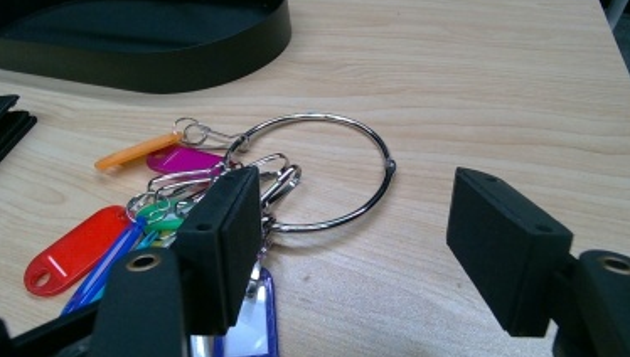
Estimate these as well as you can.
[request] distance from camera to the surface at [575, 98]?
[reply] 0.208m
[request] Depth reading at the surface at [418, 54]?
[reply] 0.258m
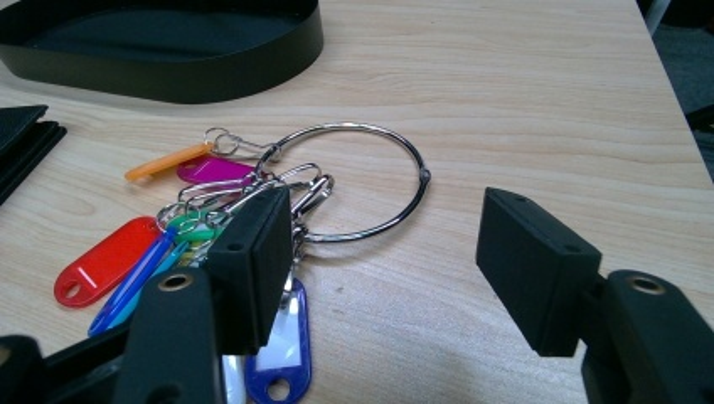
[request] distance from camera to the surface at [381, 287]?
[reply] 0.141m
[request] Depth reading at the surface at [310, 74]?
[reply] 0.258m
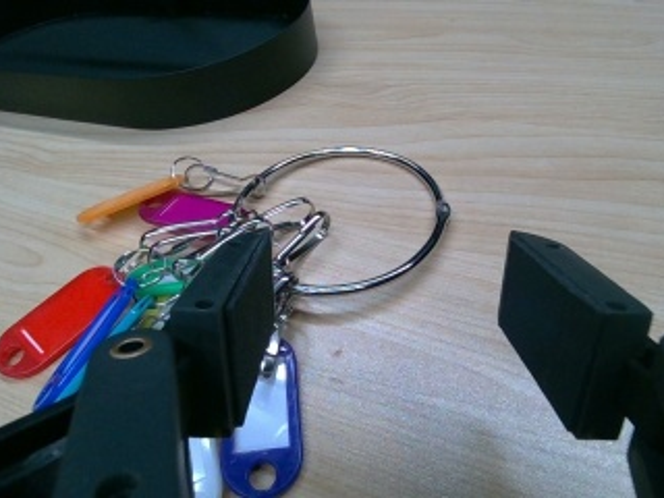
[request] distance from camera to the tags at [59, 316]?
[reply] 0.162m
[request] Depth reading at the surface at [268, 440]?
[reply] 0.121m
